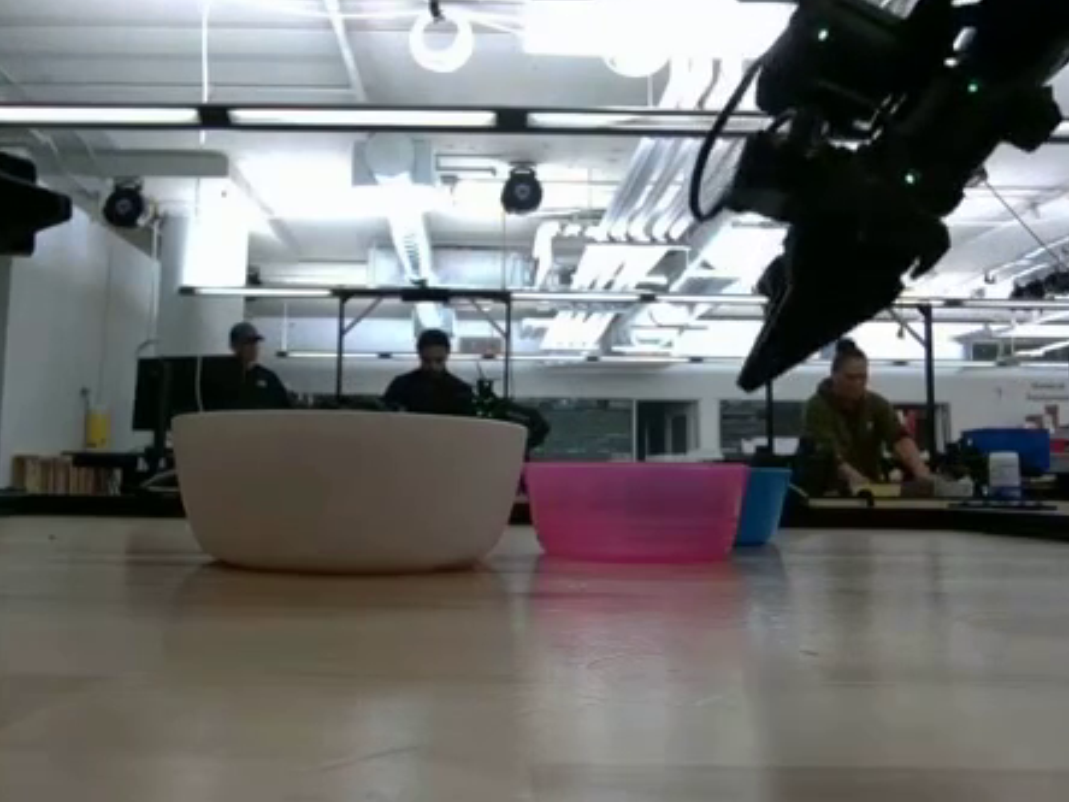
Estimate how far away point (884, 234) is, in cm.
35.9
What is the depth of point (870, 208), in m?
0.361
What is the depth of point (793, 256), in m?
0.418
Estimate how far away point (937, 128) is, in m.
0.420
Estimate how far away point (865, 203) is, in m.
0.361
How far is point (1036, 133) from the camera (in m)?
0.431
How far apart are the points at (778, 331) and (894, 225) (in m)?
0.087
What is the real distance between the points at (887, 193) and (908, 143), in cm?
9.0
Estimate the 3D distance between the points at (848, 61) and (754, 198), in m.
0.087
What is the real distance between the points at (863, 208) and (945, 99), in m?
0.121
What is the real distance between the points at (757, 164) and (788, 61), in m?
0.074
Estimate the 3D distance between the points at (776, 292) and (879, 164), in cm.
8.6
